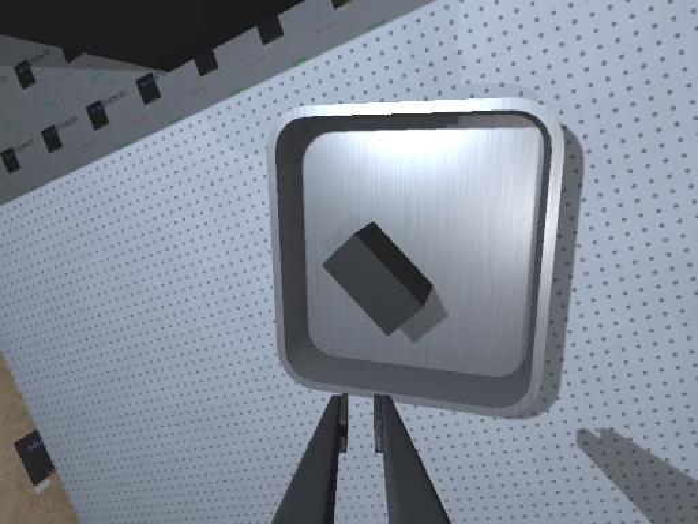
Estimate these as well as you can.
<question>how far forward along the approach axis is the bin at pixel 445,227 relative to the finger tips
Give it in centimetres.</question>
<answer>about 28.4 centimetres</answer>
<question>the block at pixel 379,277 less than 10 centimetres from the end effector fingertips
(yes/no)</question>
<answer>no</answer>
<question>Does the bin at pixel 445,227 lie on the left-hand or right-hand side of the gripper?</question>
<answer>right</answer>
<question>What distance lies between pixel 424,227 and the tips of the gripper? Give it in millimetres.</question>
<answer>about 296 millimetres</answer>
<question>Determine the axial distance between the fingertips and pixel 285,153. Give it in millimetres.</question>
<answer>about 281 millimetres</answer>
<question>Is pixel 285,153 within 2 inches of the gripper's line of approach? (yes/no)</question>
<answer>no</answer>
